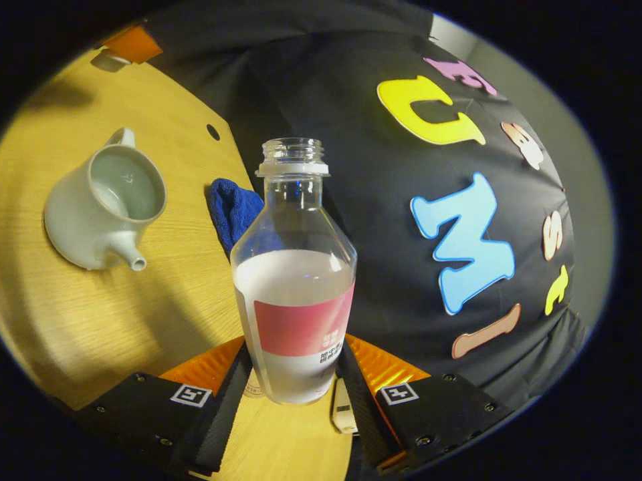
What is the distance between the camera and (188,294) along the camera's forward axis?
0.19 meters

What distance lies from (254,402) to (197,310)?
157mm

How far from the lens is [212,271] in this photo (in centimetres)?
24.9

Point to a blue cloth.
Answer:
(235, 210)

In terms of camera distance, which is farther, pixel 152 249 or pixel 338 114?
pixel 338 114

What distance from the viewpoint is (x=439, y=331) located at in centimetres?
44.3

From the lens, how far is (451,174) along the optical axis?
0.46 metres

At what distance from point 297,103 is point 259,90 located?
0.14 meters

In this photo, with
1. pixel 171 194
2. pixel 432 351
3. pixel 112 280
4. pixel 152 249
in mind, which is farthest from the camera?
pixel 432 351

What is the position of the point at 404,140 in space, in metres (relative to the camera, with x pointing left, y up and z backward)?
(-0.223, 0.289, -0.463)

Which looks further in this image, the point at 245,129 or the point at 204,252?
the point at 245,129

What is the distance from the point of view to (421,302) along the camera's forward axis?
45.4 centimetres

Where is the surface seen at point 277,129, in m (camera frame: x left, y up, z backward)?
(0.107, 0.344, -0.499)

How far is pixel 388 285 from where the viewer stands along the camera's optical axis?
1.521 ft

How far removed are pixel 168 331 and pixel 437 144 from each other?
0.68 meters

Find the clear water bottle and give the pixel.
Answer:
[294,280]

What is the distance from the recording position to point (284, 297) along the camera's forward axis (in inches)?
2.81

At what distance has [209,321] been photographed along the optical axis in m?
0.20

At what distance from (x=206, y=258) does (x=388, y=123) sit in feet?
1.81

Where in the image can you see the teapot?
(104, 208)
